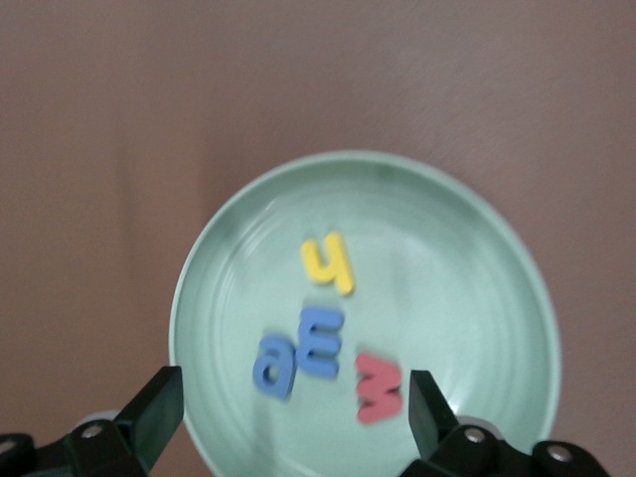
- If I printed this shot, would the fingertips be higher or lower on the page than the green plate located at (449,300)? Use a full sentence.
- The fingertips are lower in the shot.
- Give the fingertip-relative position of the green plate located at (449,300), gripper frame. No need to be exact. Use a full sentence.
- To bring the fingertips to the green plate, the gripper must move 0.08 m to the right, 0.03 m up and 0.04 m forward.
